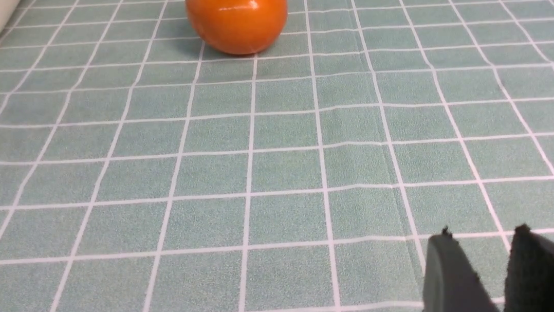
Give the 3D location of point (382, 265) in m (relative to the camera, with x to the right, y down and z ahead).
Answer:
(0.056, 0.059, 0.247)

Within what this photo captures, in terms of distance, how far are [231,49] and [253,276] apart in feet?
0.700

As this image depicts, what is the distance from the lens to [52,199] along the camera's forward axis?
302 mm

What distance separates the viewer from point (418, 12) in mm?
451

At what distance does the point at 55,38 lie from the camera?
1.500 feet

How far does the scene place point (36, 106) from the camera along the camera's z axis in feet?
1.236

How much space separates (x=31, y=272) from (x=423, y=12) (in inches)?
15.41

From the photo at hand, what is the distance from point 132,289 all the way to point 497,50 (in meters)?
0.340

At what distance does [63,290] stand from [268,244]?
10.9cm

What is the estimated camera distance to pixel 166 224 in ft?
0.920

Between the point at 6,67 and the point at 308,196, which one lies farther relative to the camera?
the point at 6,67

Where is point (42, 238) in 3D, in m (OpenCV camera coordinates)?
(-0.136, 0.048, 0.279)

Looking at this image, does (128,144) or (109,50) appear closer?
(128,144)

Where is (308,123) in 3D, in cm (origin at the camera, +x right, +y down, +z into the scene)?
(2.3, -2.4, 33.9)

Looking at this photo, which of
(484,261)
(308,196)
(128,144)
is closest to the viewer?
(484,261)

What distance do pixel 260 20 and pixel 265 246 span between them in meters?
0.196

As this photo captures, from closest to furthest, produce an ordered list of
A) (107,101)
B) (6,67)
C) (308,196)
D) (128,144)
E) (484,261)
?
1. (484,261)
2. (308,196)
3. (128,144)
4. (107,101)
5. (6,67)

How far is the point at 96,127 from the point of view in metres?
0.353

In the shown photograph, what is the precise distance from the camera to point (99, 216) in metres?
0.289

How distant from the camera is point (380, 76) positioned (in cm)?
37.6

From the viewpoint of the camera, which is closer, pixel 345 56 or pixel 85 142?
pixel 85 142

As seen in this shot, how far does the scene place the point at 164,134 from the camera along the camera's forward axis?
1.120 feet

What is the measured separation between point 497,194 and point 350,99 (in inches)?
5.09
